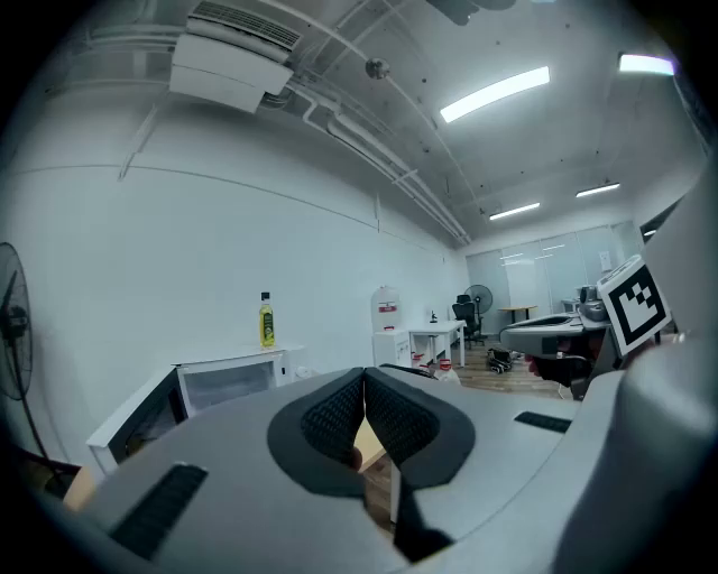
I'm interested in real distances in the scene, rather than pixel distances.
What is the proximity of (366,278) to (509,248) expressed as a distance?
449.3cm

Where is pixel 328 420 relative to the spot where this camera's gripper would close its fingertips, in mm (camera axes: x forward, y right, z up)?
(-42, -24, -11)

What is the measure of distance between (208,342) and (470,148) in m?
4.374

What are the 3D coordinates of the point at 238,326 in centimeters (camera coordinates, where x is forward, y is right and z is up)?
(93.7, -78.8, -26.6)

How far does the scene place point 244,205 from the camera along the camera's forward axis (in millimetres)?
1049

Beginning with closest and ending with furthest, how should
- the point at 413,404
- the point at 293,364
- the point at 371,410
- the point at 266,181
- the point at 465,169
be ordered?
the point at 413,404, the point at 371,410, the point at 293,364, the point at 266,181, the point at 465,169

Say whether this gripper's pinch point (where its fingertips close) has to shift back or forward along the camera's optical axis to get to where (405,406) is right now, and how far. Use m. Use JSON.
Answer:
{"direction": "back", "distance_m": 0.042}

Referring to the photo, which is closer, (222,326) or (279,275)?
(222,326)

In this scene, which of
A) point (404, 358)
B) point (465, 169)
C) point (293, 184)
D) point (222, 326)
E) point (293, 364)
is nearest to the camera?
point (293, 364)

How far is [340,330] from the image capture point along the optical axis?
4.950ft

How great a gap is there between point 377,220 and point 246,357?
2.178 metres

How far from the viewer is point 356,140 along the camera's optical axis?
1.436 metres

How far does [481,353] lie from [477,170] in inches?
149.09

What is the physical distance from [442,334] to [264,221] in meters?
2.278

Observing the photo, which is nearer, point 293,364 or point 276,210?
point 293,364

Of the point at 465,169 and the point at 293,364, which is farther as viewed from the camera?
the point at 465,169

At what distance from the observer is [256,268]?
107.8 centimetres

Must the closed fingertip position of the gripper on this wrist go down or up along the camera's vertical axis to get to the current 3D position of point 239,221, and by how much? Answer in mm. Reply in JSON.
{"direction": "up", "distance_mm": 516}

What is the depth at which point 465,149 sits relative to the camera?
7.631 feet

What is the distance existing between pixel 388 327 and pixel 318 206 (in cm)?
142.0

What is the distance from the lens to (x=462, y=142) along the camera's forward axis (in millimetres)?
2192

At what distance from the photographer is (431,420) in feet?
0.177

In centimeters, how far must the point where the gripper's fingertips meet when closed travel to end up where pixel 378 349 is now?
173.0

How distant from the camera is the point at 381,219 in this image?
7.500 feet

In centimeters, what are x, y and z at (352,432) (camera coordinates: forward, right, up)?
(8.3, -0.5, -8.9)

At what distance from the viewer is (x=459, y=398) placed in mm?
62

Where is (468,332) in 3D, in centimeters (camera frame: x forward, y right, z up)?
(321.5, 230.9, -100.8)
